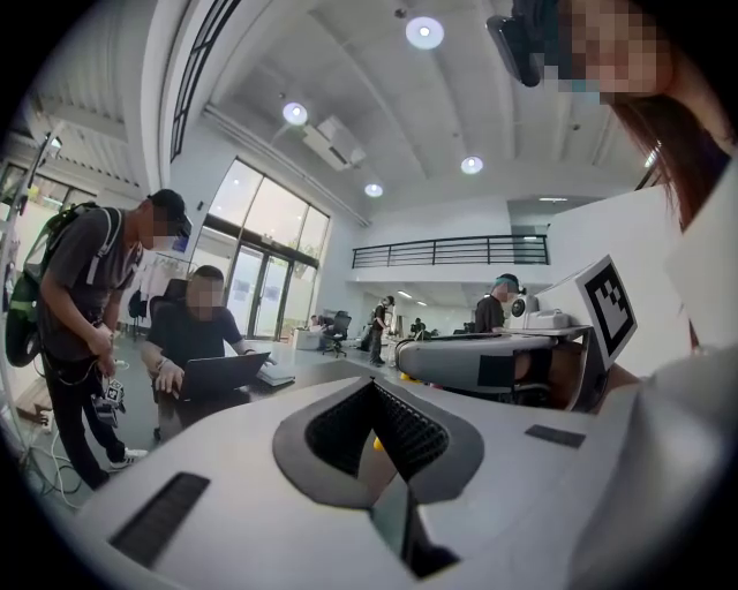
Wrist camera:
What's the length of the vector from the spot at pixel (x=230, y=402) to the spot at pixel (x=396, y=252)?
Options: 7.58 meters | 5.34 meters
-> 5.34 meters
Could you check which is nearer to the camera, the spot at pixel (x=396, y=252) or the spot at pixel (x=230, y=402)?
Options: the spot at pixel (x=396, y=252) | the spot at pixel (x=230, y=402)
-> the spot at pixel (x=230, y=402)
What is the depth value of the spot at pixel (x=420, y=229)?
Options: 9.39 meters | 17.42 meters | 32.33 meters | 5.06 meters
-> 5.06 meters
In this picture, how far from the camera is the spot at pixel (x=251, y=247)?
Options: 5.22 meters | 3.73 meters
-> 3.73 meters
